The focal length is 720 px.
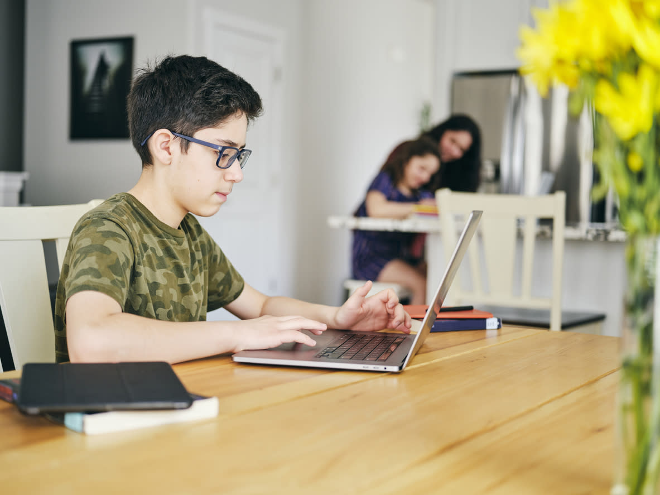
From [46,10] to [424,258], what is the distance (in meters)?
3.13

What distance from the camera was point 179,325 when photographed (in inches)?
42.1

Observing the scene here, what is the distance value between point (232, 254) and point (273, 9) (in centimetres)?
182

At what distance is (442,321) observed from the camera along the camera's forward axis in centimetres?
142

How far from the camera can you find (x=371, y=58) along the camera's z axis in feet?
21.2

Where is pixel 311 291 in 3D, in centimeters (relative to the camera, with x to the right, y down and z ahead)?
(-16, 36, 592)

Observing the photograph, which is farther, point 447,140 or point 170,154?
point 447,140

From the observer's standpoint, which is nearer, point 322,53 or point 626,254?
point 626,254

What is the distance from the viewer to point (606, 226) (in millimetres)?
3203

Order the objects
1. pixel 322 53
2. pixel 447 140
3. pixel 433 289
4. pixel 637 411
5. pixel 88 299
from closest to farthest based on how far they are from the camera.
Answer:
pixel 637 411 < pixel 88 299 < pixel 433 289 < pixel 447 140 < pixel 322 53

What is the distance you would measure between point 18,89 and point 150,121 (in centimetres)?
428

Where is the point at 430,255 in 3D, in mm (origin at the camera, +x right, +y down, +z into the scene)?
(441, 34, 3164)

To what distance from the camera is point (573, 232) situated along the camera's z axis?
9.17 ft

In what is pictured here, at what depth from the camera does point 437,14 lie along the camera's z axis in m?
4.67

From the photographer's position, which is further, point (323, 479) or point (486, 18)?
point (486, 18)

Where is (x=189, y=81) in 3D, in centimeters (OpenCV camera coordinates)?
(-26, -31, 134)

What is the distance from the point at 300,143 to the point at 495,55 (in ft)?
5.76

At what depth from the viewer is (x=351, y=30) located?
6.11m

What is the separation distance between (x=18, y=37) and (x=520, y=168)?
11.8 feet

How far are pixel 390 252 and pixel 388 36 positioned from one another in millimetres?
3401

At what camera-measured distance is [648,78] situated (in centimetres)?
46

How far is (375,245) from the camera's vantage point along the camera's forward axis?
13.1ft

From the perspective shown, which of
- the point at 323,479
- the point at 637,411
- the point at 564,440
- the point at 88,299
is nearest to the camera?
the point at 637,411
